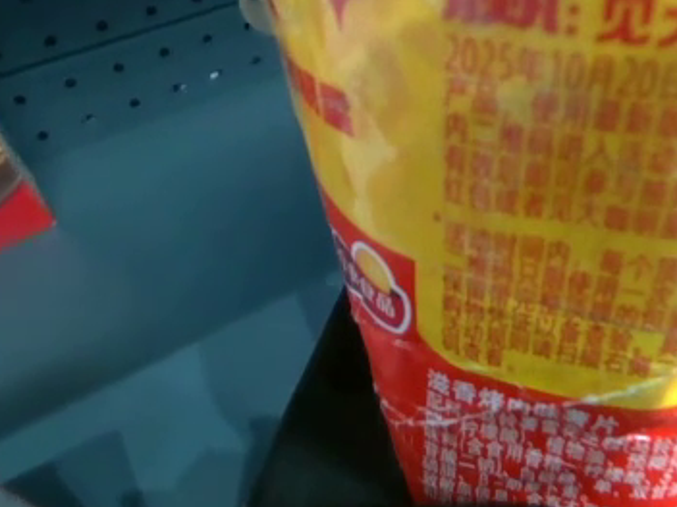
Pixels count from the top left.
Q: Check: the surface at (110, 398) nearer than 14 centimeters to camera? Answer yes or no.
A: no
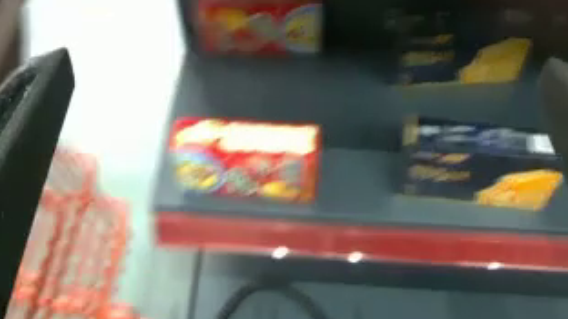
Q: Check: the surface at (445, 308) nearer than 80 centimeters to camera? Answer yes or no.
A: no
